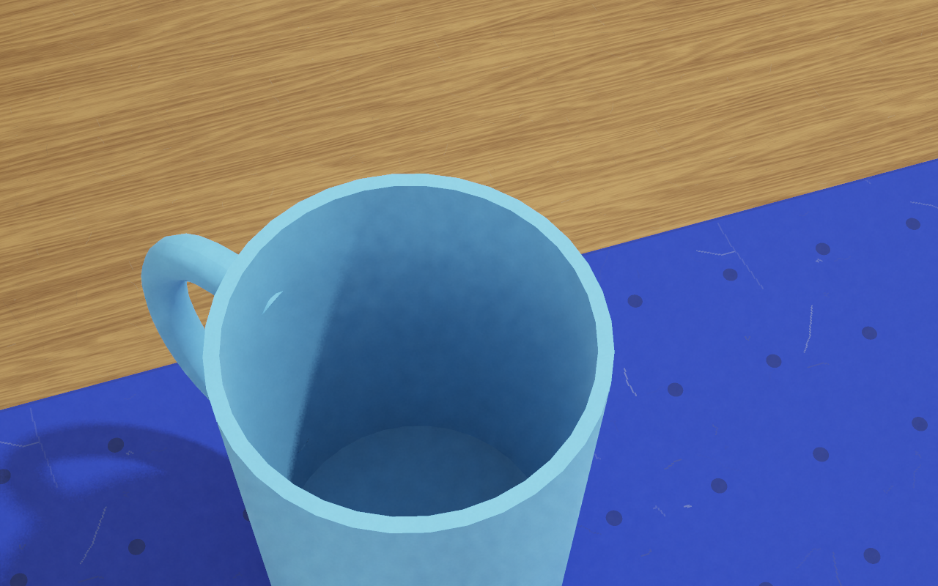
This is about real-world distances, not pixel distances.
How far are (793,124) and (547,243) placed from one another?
1359 mm

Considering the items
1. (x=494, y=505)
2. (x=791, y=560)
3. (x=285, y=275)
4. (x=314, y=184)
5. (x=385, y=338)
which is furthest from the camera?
(x=314, y=184)

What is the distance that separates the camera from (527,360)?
30.0cm

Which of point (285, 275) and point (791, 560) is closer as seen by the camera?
point (285, 275)

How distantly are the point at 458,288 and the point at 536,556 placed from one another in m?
0.064

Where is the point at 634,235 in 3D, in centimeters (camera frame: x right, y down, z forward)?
(18.4, -6.4, 146.5)

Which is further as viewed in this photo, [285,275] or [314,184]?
[314,184]

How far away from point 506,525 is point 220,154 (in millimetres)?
1328

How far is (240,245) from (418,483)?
3.713ft

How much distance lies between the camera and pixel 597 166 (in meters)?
1.513

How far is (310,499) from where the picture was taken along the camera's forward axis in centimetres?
22.6

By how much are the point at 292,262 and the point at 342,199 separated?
0.69 inches

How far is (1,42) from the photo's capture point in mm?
1592

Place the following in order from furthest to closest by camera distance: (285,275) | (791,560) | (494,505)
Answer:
(791,560) > (285,275) > (494,505)

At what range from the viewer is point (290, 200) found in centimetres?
148.0

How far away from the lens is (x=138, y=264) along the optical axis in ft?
4.698

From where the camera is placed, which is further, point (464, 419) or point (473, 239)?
point (464, 419)

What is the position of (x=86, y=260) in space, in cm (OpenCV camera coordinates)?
(-41.8, -3.6, 143.4)

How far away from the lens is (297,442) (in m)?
0.325

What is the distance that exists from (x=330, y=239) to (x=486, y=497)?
0.344 ft

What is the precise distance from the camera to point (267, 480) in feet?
0.746

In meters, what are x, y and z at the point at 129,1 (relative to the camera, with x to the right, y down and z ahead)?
(-0.422, -0.362, 1.631)

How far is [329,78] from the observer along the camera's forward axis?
1573 millimetres
